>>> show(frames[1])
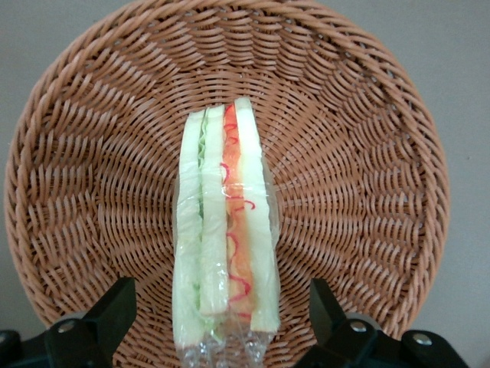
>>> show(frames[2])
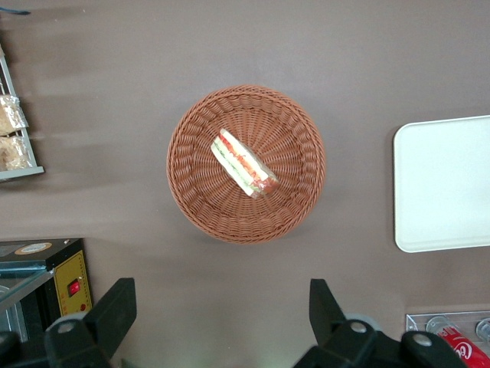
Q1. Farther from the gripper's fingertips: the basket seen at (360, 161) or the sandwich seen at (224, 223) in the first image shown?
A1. basket

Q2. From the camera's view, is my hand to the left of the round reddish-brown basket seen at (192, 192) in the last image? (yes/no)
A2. No.

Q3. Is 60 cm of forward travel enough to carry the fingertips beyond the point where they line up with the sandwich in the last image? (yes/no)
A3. Yes.

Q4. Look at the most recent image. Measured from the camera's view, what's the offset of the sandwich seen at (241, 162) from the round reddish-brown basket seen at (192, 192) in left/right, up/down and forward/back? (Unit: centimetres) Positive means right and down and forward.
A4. 9.9, -5.2, -8.9

